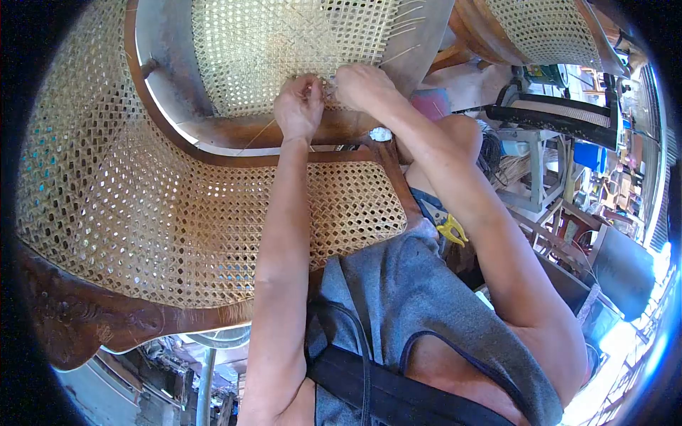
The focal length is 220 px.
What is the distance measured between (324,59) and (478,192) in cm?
33.2

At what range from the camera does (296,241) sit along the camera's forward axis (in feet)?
0.97

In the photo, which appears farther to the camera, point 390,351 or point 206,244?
point 206,244

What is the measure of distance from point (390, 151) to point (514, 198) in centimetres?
92.2

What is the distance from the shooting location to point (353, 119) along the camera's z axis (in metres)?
0.46

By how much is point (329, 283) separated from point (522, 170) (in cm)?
137.7

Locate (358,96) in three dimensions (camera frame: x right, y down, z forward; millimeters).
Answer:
(13, -169, 282)

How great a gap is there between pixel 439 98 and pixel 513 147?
1.541 ft

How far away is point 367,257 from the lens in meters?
0.34

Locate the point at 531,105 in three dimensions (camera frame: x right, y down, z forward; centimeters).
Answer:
(98.5, -59.0, 75.8)

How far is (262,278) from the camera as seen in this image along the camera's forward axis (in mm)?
263

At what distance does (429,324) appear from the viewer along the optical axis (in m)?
0.21

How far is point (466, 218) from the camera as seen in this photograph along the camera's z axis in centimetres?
28.6

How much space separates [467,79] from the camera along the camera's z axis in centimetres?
84.4

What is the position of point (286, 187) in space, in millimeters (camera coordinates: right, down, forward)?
(-92, -38, 308)

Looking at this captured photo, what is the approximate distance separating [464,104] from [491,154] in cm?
28.4

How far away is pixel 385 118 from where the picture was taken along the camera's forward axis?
28.3 cm

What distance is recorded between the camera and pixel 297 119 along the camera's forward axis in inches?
12.51

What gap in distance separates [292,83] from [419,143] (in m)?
0.23
